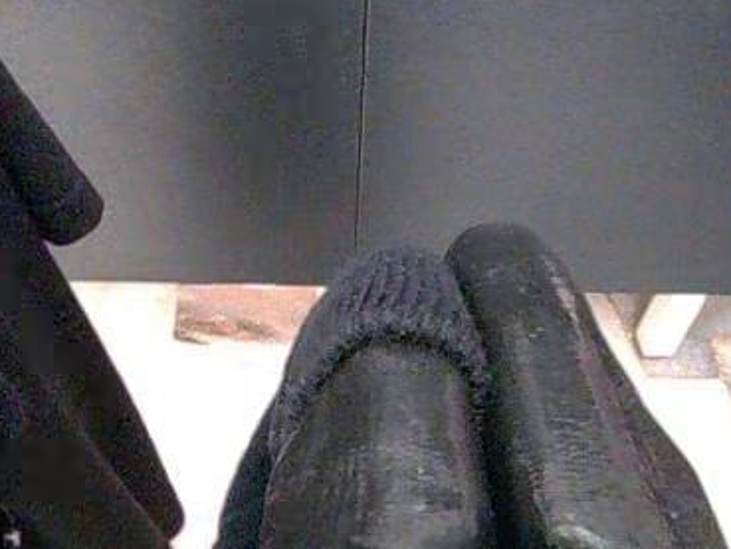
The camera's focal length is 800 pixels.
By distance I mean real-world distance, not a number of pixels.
how far point <472, 355> from point <216, 302>

approx. 37.2 inches

Estimate depth: point <385, 397>.

approx. 2.4 inches

Tell me the distance from the viewpoint to point <88, 64>.

approx. 22.3 inches

More than 50 inches between the camera and point <615, 74>?

no

